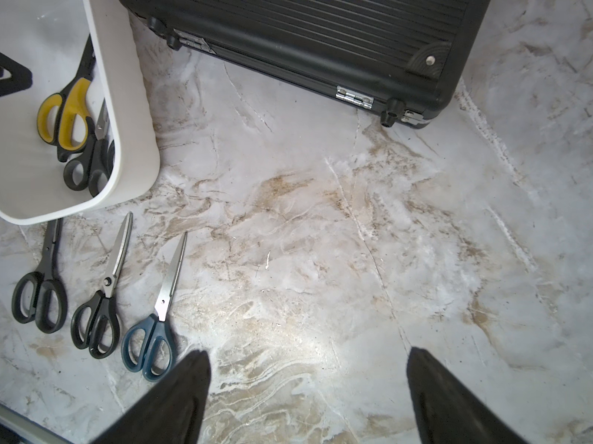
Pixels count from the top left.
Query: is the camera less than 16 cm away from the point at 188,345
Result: No.
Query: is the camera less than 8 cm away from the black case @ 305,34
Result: No.
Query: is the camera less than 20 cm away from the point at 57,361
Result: No.
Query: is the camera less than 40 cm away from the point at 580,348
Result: Yes.
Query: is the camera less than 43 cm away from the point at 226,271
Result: Yes.
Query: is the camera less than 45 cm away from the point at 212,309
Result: Yes.
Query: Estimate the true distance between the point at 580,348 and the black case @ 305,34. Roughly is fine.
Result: 35 cm.
